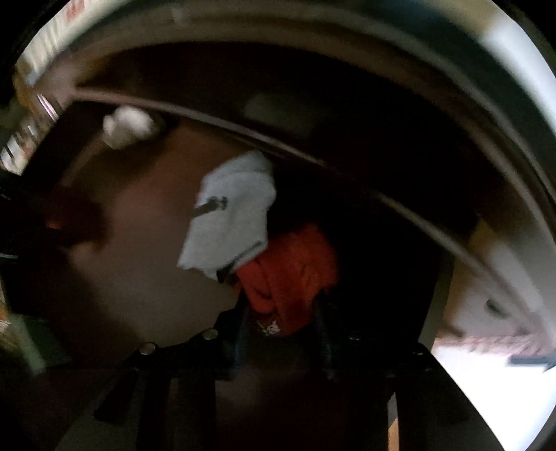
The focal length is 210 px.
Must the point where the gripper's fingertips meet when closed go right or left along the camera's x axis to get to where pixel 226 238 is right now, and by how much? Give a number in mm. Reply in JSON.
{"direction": "left", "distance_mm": 27}

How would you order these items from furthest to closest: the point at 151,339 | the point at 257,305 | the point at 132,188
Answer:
the point at 132,188
the point at 151,339
the point at 257,305

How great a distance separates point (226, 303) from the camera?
15.9 centimetres

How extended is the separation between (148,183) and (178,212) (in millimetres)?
54

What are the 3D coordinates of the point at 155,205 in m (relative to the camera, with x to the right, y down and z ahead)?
(-0.119, -0.033, 0.179)

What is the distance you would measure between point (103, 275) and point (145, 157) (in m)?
0.136

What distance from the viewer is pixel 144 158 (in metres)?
0.194

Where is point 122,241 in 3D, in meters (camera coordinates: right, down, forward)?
(-0.151, 0.002, 0.165)

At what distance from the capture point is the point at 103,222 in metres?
0.168

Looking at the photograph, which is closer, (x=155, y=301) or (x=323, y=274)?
(x=323, y=274)

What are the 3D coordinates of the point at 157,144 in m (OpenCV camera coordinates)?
(-0.141, -0.110, 0.200)

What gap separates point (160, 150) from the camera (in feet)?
0.650

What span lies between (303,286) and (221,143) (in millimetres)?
173

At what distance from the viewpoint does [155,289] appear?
0.156m

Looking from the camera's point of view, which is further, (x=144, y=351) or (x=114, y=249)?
(x=114, y=249)

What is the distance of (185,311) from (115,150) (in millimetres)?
221

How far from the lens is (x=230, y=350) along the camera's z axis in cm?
7.3

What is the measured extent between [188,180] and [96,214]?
11.7 centimetres

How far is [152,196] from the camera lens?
7.15 inches

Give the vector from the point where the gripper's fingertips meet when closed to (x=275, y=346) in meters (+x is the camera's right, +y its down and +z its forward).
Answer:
(-0.004, 0.042, 0.014)

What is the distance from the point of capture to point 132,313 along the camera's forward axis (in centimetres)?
14.7

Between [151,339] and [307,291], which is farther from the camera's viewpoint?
[151,339]

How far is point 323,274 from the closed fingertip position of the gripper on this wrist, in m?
0.032

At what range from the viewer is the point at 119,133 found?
0.177m

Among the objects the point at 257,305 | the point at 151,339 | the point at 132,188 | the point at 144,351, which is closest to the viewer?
the point at 144,351

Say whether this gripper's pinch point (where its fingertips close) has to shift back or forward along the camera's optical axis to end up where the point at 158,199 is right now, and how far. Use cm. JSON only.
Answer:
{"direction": "forward", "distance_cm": 5.2}

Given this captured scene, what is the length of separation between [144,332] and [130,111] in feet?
0.779
